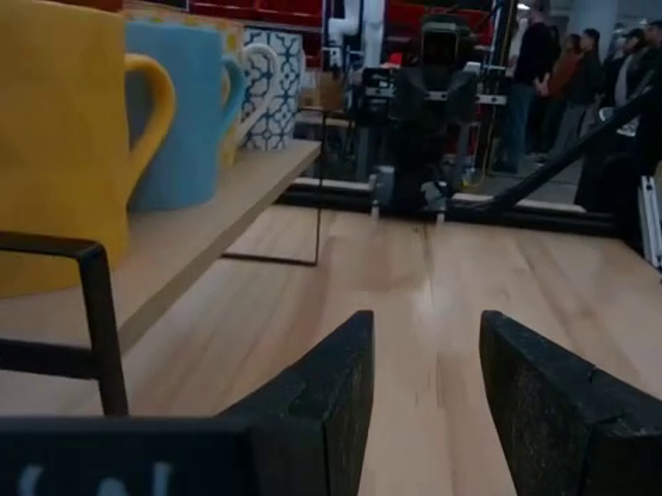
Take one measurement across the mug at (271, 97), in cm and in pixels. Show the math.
Physical size ≈ 10.1 cm
Endpoints: (269, 148), (275, 31)
Size in pixels = √((275 − 269)² + (148 − 31)²) = 117 px
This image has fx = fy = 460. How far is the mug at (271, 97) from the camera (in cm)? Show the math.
Depth = focal length × physical size ÷ size in pixels = 460 × 10.1 ÷ 117 = 39.7 cm
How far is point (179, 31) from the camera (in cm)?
22.4
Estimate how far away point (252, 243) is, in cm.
58.2
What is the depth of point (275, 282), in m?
0.492
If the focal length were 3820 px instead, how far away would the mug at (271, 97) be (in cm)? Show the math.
Depth = focal length × physical size ÷ size in pixels = 3820 × 10.1 ÷ 117 = 329.8 cm
